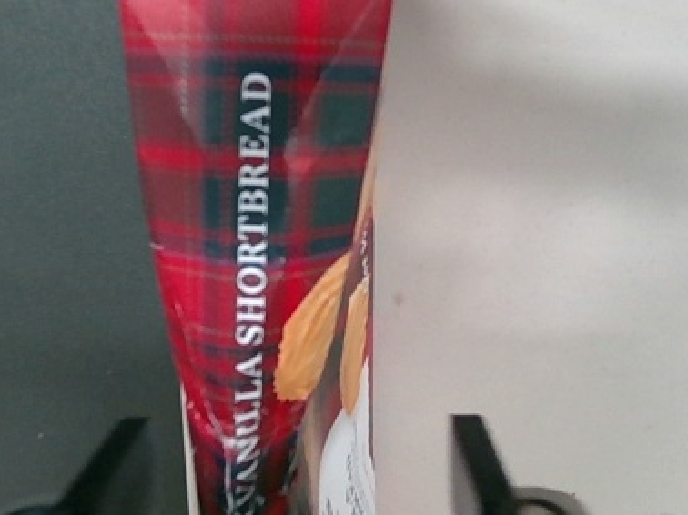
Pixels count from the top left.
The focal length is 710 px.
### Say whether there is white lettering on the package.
Yes, there is white lettering on the package.

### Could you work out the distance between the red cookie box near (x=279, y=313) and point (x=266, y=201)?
1.7 centimetres.

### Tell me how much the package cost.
I can't tell its price from the photo.

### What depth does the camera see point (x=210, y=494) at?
11.5 centimetres.

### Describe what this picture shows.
A red tartan-patterned package labelled as vanilla shortbread stands between a dark surface on the left and a pale surface on the right, with two dark gripper fingers at the bottom edge.

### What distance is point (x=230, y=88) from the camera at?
9.1 centimetres.

